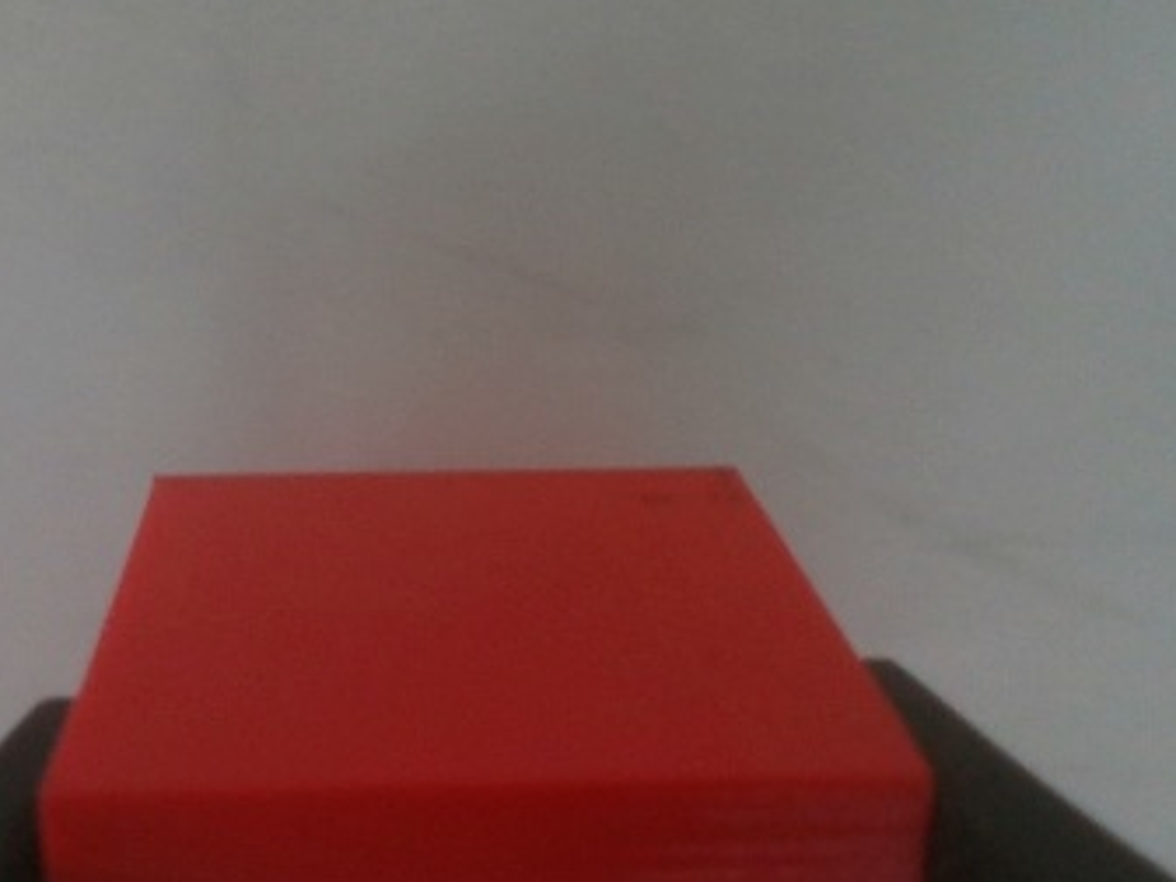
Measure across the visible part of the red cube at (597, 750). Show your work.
Real size ≈ 5.2 cm
Edge pixels: (57, 750), (915, 750)
Size in the image = 915 - 57 = 858 px
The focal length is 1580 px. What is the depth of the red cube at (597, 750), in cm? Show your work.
Depth = focal length · real size / size in the image = 1580 · 5.2 / 858 = 9.6 cm
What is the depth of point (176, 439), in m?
0.16
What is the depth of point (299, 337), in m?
0.16
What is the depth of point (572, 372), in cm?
15.8
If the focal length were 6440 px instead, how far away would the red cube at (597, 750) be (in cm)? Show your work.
Depth = focal length · real size / size in the image = 6440 · 5.2 / 858 = 39.0 cm
